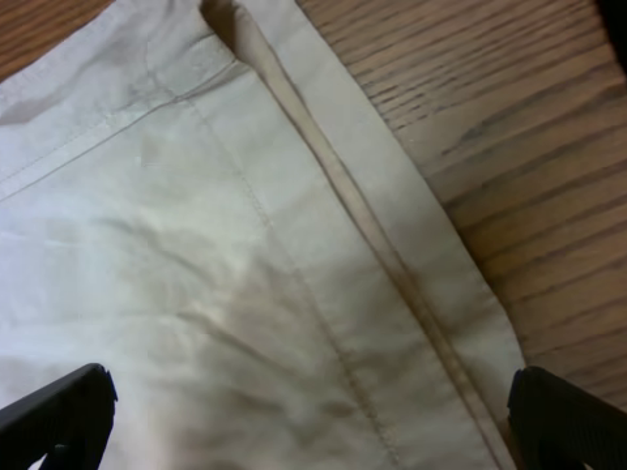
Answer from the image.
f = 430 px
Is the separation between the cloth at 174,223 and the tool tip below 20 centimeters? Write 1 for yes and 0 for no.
1

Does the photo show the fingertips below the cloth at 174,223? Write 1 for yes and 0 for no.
1

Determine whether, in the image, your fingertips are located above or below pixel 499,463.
above

